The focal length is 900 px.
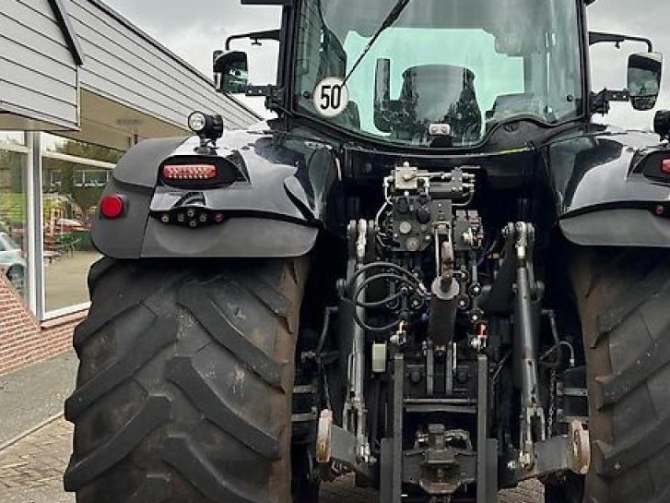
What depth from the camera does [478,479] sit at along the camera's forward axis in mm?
2947

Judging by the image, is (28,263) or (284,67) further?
(28,263)

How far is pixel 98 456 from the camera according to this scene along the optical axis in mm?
2853

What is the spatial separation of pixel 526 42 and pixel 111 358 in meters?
2.11

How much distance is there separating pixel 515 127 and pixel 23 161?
833 centimetres

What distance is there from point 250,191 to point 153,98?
10.1 m

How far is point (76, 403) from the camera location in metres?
2.89

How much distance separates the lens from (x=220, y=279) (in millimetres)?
2974

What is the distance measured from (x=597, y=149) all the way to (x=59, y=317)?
8.92 metres

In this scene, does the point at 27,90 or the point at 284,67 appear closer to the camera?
the point at 284,67

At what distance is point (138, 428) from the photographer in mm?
2831

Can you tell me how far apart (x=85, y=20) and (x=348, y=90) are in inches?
298

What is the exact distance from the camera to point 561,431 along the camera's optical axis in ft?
9.99

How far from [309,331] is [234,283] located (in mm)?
654

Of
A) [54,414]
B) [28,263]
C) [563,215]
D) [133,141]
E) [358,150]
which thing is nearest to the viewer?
[563,215]

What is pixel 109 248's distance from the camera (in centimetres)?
290

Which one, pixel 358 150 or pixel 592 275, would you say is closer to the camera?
pixel 592 275

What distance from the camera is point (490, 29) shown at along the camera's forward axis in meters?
3.72

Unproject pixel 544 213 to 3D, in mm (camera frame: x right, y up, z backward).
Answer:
(818, 148, -3437)

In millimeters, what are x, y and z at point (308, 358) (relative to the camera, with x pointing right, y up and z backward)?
(-97, -401, -3403)

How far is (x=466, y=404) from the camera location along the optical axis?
3.15m

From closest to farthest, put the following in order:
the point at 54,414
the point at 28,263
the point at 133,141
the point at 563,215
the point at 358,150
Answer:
the point at 563,215 → the point at 358,150 → the point at 54,414 → the point at 28,263 → the point at 133,141

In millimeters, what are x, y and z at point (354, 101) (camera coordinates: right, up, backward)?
(84, 630, -3760)
